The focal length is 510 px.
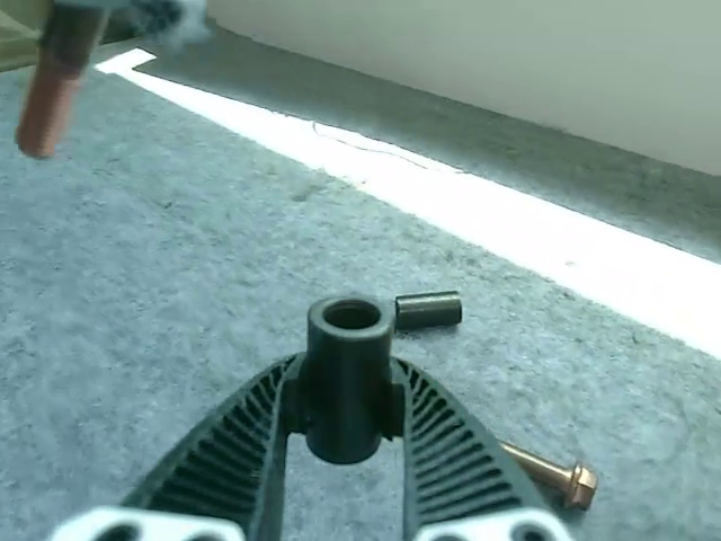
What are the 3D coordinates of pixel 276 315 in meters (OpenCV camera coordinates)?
(-0.054, 0.024, 0.280)

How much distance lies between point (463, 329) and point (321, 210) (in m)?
0.141

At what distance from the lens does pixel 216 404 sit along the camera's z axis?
0.775 feet

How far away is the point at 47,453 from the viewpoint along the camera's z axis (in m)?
0.217

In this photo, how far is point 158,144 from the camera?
429 millimetres

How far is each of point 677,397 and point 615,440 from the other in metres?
0.044

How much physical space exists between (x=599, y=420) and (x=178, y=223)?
279mm

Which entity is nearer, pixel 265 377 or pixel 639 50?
pixel 265 377

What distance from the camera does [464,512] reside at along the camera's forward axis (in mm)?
77

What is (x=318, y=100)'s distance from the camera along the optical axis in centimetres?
50.2

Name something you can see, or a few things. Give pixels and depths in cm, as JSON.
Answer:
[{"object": "sleeve", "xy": [350, 378], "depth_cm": 10.1}]

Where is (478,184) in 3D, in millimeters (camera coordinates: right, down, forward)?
(80, -66, 387)

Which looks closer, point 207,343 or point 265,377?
point 265,377

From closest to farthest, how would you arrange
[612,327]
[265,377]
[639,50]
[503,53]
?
[265,377]
[612,327]
[639,50]
[503,53]

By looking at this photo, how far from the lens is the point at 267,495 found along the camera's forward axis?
81mm

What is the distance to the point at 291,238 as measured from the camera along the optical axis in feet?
1.089

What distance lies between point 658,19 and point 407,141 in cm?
20.5

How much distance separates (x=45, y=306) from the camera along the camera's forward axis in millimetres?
284
